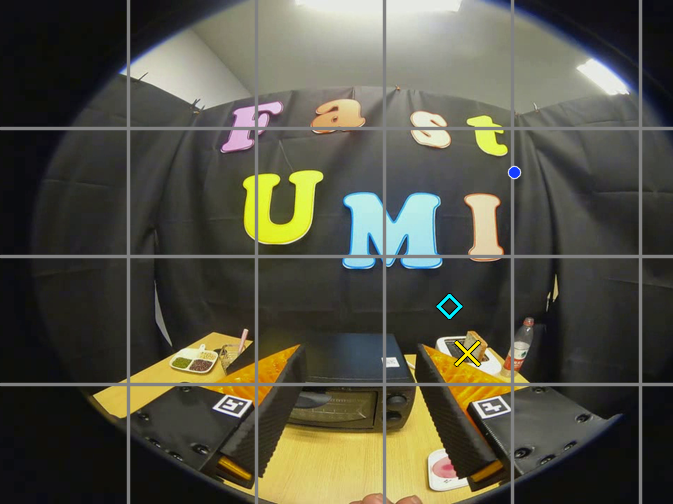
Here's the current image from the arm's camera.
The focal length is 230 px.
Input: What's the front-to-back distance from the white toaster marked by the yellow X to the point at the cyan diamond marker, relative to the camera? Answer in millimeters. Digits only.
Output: 325
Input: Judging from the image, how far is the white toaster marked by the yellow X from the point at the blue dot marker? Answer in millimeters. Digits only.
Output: 884
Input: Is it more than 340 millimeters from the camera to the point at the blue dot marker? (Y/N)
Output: Y.
